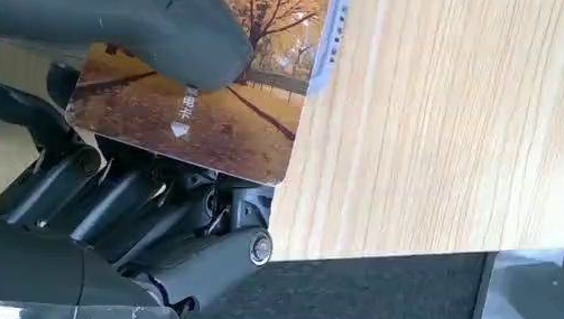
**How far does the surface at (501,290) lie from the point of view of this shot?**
About 142.8 centimeters.

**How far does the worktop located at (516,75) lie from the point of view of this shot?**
About 25.8 centimeters.

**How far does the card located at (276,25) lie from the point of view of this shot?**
About 13.2 centimeters.

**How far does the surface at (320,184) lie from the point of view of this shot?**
About 22.1 centimeters.

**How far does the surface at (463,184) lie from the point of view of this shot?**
About 26.1 centimeters.

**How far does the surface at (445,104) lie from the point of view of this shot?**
About 24.2 centimeters.

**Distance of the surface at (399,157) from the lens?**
About 23.8 centimeters.

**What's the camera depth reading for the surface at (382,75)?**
About 22.2 centimeters.

